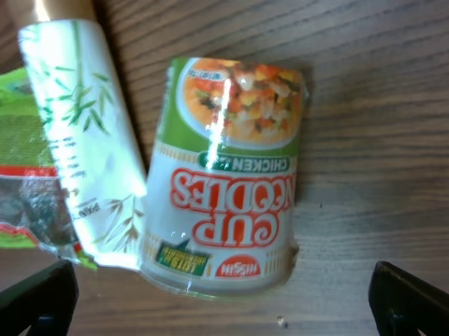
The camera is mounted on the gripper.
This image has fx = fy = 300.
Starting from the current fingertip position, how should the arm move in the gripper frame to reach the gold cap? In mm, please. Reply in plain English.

Relative to the jaws and in their own frame, the gold cap is 106 mm left, 79 mm up and 123 mm forward.

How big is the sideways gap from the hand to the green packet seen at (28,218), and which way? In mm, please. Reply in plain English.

Lining my fingers up with the green packet seen at (28,218) takes a sideways move of 167 mm left.

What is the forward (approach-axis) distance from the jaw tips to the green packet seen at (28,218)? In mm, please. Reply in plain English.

Depth-wise, along the approach, the green packet seen at (28,218) lies in front of the fingers by 144 mm.

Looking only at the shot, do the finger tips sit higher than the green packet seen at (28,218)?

No.

